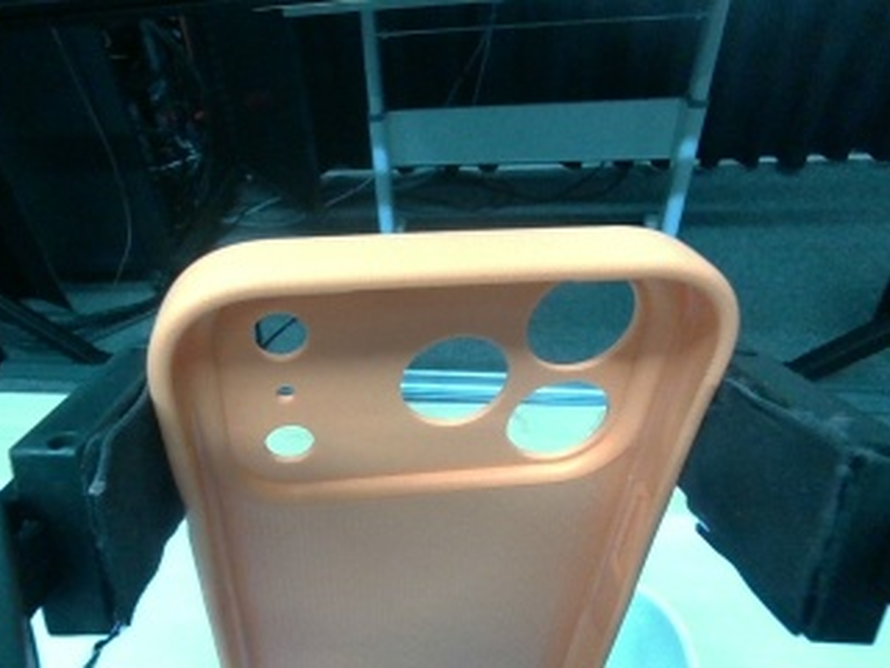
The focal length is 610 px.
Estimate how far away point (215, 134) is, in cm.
187.5
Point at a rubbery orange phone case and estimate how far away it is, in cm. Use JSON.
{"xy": [407, 544], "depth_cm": 9.6}
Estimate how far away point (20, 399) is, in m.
0.470
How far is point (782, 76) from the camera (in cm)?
169.8
